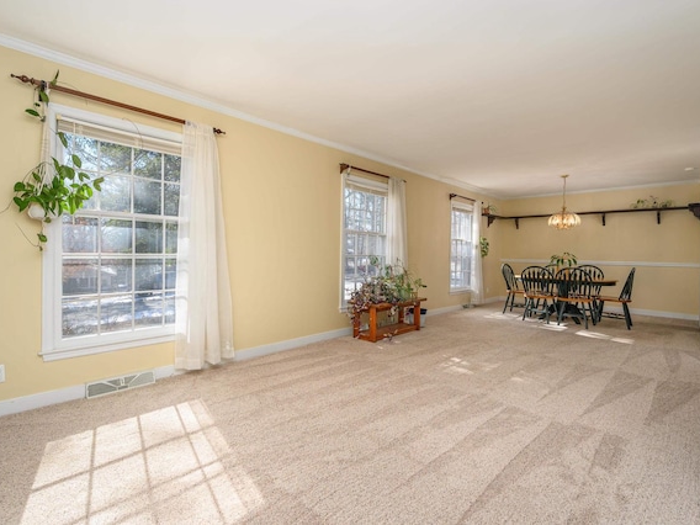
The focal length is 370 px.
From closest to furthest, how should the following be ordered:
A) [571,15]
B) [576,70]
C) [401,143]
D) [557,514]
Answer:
[557,514], [571,15], [576,70], [401,143]

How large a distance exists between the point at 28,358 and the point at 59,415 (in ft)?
1.60

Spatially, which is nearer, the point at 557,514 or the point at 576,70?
the point at 557,514

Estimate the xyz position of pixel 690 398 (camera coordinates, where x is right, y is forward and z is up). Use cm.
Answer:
(270, 294, -108)

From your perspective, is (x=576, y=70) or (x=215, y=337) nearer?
(x=576, y=70)

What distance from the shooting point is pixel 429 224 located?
6.62 metres

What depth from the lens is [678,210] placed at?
6790mm

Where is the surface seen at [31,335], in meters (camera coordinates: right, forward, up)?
(-2.29, 2.65, -0.53)

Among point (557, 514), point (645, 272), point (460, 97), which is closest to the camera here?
point (557, 514)

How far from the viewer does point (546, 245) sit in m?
8.36

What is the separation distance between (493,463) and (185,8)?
3.17m

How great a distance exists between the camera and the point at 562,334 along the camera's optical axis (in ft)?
17.2

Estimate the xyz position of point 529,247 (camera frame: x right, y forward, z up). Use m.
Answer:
(4.17, 8.63, 0.36)

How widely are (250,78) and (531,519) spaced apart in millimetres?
3450

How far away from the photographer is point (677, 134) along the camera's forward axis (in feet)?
14.1

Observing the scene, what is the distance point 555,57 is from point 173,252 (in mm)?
3510

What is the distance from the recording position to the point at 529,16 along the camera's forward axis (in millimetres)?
2231

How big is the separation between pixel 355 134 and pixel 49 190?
122 inches

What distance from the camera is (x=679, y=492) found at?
5.86 ft

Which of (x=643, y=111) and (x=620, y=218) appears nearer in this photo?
(x=643, y=111)

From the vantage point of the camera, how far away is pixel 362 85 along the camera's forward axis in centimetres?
320

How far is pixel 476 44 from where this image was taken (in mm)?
2547

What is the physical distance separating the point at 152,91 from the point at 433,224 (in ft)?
15.8
